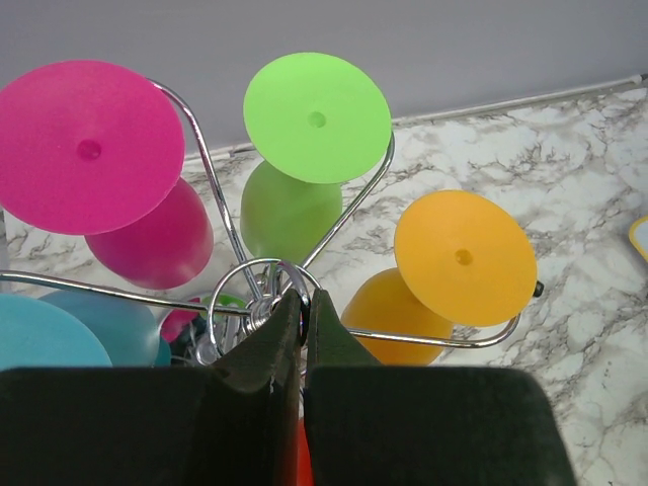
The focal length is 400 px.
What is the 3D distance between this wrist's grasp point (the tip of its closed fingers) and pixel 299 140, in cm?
8.0

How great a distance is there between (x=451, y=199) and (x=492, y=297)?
0.175ft

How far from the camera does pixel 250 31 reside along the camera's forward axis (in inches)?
15.21

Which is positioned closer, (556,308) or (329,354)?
(329,354)

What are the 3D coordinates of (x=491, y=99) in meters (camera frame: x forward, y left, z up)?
(0.674, -0.281, 0.253)

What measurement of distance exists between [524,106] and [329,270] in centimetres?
47.1

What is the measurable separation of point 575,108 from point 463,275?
70.4 centimetres

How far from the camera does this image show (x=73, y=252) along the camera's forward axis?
47.9 centimetres

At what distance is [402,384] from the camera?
0.032 m

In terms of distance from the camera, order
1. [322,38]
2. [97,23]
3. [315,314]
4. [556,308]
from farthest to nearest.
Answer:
[556,308] > [322,38] > [97,23] > [315,314]

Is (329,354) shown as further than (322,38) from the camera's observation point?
No

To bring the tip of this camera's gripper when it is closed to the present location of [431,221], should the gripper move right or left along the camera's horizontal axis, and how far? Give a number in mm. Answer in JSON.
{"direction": "right", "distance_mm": 59}

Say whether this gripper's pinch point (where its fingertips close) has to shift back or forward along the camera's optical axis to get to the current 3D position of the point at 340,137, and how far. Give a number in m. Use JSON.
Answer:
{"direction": "forward", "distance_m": 0.041}

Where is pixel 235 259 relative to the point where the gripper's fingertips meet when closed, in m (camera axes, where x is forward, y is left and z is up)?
(0.365, 0.112, 0.004)

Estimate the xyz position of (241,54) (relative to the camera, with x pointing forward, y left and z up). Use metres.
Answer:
(0.410, 0.089, 0.202)

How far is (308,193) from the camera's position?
24.1cm

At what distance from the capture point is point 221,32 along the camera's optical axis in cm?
37.7

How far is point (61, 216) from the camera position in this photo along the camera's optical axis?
0.152 metres

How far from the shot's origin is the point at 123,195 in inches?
6.16

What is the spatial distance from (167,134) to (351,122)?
0.279 ft

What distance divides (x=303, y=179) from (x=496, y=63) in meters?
0.532

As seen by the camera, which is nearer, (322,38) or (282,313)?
(282,313)

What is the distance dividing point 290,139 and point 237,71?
29.5cm

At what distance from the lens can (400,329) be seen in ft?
0.738

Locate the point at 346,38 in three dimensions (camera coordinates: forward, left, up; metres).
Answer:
(0.438, -0.022, 0.232)

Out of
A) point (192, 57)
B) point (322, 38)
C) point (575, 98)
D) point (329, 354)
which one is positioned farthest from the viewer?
point (575, 98)

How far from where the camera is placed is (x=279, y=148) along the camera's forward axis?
0.610ft
